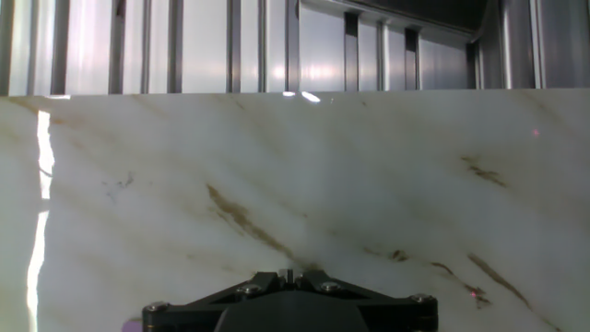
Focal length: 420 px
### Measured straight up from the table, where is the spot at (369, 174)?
0 millimetres.

